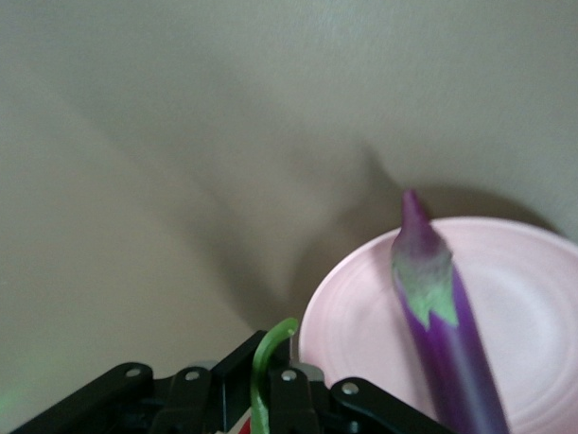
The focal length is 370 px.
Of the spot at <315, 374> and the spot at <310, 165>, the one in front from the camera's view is the spot at <315, 374>.
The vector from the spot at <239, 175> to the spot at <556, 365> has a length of 239 millimeters.
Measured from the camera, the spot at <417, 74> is 206 millimeters away.
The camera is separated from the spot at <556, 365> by 228 millimeters.
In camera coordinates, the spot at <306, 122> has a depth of 230 millimeters.
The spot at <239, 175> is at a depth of 252 millimeters.
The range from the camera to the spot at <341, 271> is 229 millimeters.
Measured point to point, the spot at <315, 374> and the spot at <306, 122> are 154 millimeters apart.
